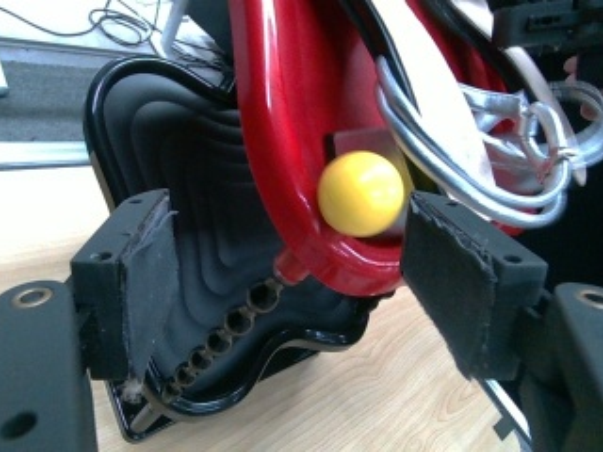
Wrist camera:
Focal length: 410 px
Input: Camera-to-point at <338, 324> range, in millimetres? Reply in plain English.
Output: 434 mm or so.
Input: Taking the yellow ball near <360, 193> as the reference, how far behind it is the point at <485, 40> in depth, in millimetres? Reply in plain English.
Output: 140 mm more distance.
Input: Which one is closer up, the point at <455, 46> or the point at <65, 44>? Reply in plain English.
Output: It looks like the point at <455, 46> is nearer.
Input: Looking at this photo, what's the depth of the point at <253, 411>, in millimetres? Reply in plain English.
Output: Roughly 440 mm from the viewpoint.
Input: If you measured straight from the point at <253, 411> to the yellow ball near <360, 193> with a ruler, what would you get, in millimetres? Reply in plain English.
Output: Around 370 mm.
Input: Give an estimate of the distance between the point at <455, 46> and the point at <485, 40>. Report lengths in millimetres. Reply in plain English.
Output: My estimate is 20 mm.
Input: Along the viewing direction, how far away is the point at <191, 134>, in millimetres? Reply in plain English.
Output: Around 364 mm.
